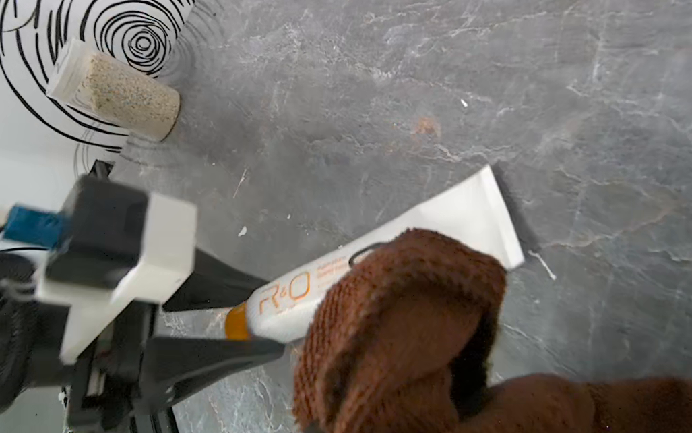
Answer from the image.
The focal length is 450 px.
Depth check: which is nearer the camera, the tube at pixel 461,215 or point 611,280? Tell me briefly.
Should be point 611,280.

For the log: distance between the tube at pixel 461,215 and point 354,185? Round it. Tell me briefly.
approx 3 inches

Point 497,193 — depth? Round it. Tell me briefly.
8 inches or so.

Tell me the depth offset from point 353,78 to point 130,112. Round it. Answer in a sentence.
It's 7 inches deeper.

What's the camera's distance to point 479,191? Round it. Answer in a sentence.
I'd say 9 inches.

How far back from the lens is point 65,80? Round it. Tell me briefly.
Around 18 inches.

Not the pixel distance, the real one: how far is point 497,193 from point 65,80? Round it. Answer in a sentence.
They're about 17 inches apart.

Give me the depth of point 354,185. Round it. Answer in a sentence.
Point 354,185 sits about 11 inches away.

